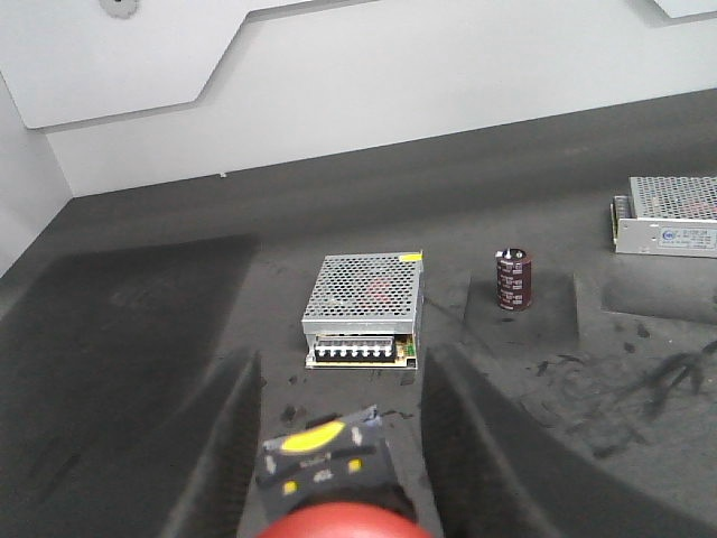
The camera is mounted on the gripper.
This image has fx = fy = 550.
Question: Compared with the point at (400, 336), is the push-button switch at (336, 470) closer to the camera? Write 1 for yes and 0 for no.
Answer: 1

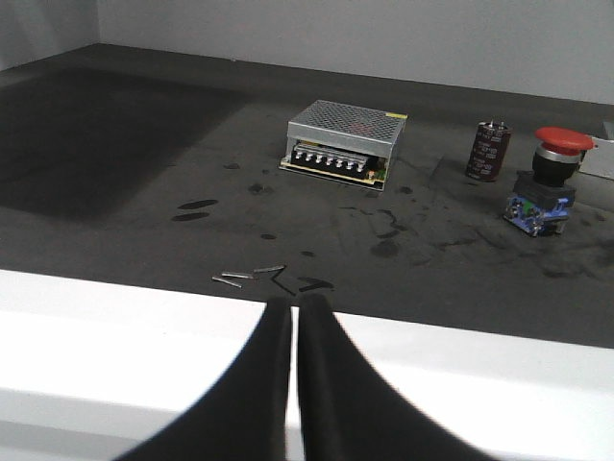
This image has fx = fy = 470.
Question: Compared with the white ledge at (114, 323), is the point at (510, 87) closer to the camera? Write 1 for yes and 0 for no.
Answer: 0

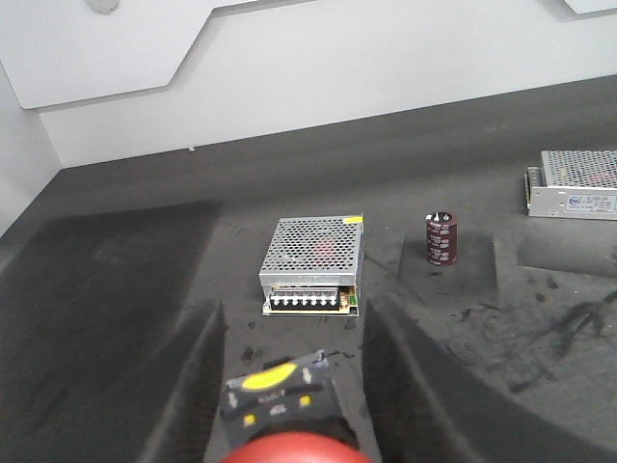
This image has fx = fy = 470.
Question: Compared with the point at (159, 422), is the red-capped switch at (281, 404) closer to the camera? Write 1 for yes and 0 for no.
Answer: 0

